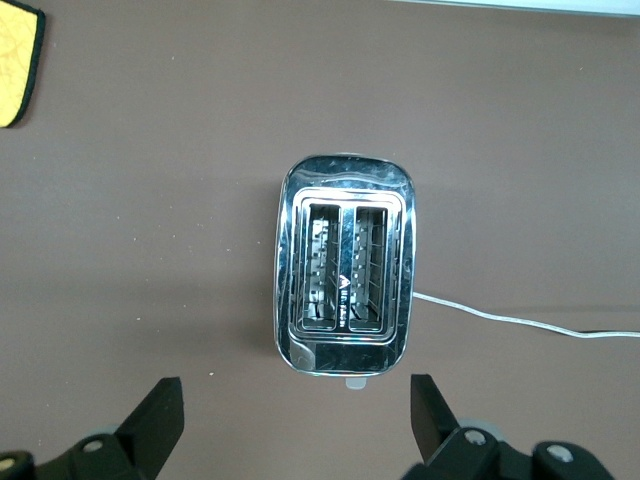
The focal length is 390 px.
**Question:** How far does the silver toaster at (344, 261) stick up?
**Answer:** about 18.2 cm

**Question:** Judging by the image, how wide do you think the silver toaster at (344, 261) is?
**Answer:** about 15.6 cm

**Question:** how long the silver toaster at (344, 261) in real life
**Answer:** about 24.9 cm

